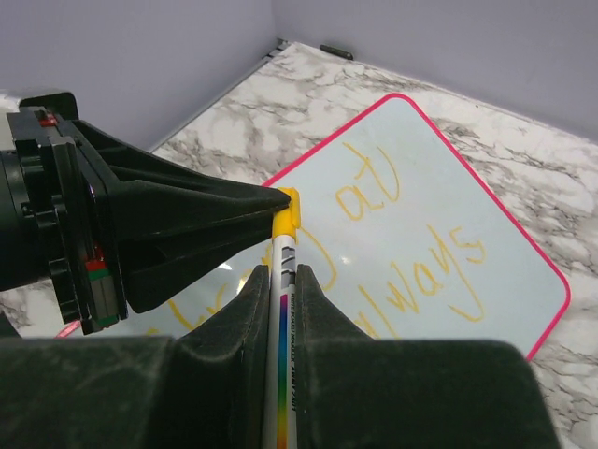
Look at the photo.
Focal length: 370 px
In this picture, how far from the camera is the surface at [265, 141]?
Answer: Approximately 24.3 inches
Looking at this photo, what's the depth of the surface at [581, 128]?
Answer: Approximately 21.4 inches
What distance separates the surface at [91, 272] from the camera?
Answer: Approximately 5.2 inches
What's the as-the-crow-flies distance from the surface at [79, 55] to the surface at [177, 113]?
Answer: Approximately 7.8 inches
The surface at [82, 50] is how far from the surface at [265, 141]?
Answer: Approximately 11.6 inches
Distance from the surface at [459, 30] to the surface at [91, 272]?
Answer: Approximately 24.5 inches
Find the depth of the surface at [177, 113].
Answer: Approximately 27.7 inches
